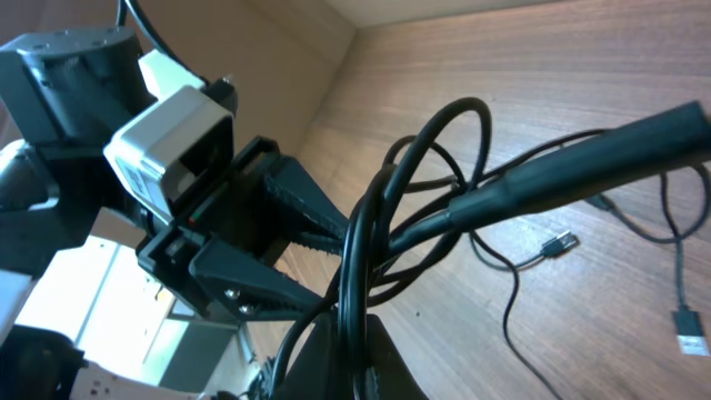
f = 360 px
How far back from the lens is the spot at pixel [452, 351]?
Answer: Depth: 16.4 in.
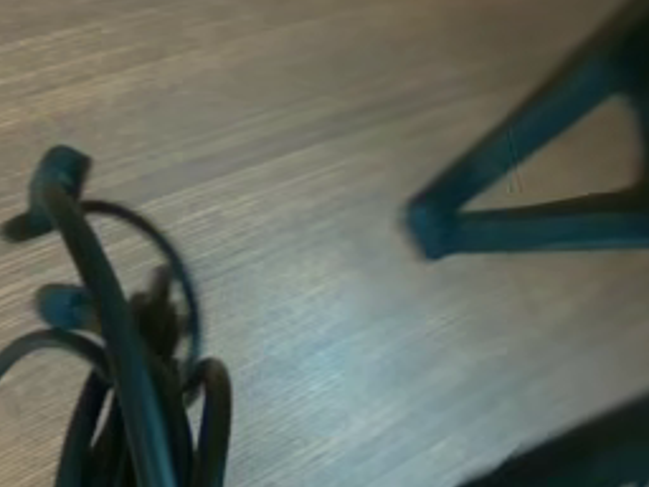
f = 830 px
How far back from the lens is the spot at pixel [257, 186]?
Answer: Depth: 16.8 in.
